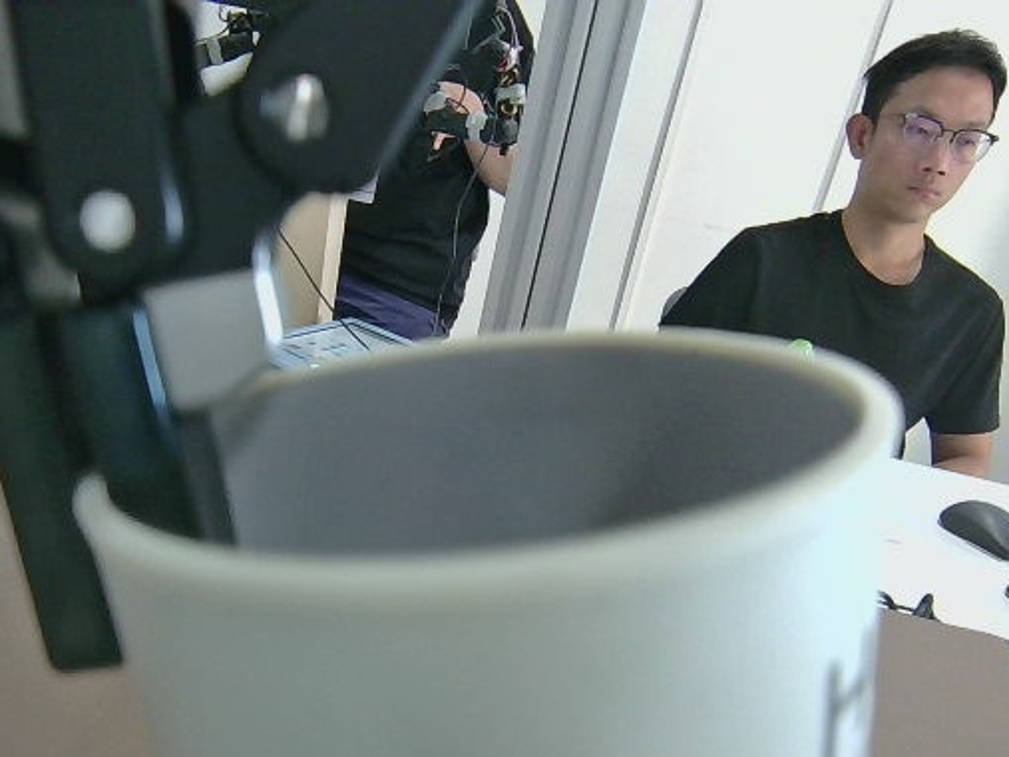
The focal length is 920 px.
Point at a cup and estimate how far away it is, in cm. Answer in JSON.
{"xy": [516, 686], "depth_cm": 7.7}
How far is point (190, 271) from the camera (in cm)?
10.7
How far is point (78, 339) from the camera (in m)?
0.11
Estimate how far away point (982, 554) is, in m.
1.07
